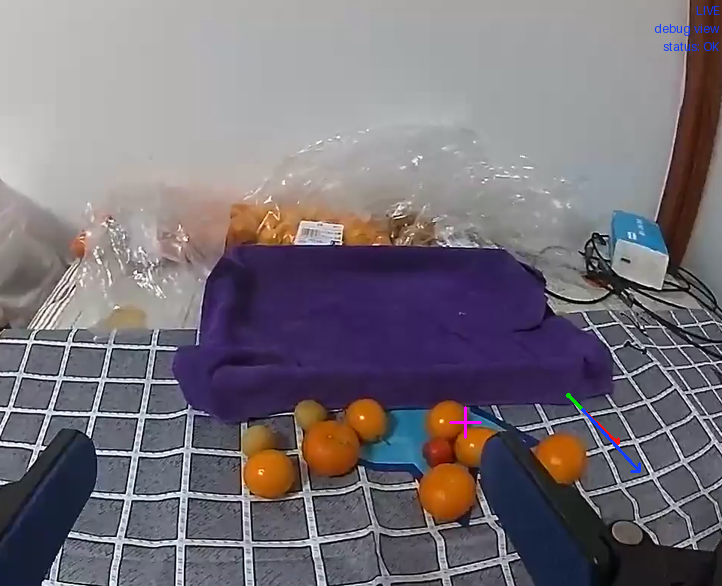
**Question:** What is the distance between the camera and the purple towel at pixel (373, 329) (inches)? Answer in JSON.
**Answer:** {"answer_in": 17.7}

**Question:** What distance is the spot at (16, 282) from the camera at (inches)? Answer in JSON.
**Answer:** {"answer_in": 20.5}

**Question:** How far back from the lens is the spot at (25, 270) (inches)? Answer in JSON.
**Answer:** {"answer_in": 20.9}

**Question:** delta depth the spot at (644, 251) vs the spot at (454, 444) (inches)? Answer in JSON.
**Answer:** {"answer_in": 9.5}

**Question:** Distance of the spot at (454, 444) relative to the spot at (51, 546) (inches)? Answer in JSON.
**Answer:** {"answer_in": 11.8}

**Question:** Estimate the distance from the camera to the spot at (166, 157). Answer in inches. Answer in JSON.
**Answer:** {"answer_in": 23.4}

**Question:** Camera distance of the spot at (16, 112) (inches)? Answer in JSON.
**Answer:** {"answer_in": 20.2}

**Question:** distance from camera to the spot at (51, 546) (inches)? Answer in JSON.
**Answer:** {"answer_in": 2.7}

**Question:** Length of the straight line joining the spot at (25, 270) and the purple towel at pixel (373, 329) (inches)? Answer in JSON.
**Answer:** {"answer_in": 19.5}

